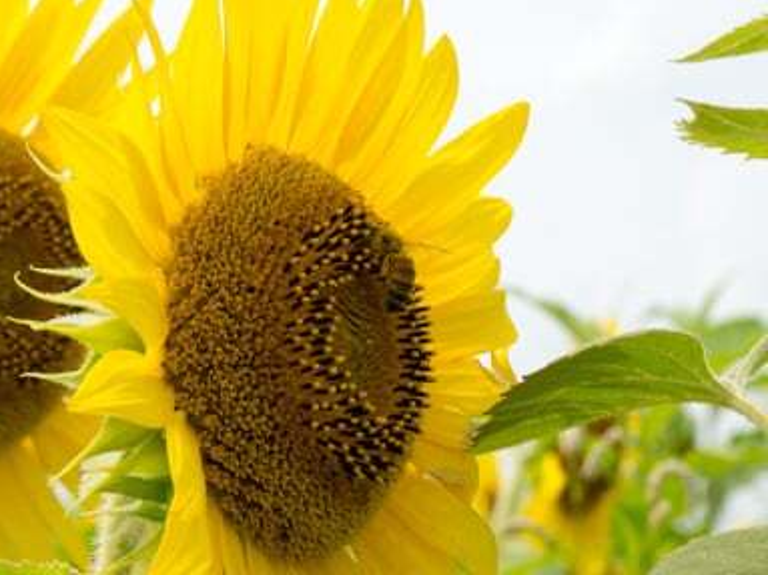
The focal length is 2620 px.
- What's the span of the dark brown disk floret at 293,353 along its longest direction in inches? Format: JSON
- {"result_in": 4.3}
- Depth estimate for the yellow sunflower petal at 203,77, please. Measure in inches. Format: JSON
- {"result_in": 27.2}
- distance from camera to the dark brown disk floret at 293,353 in inches? Format: JSON
- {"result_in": 27.0}
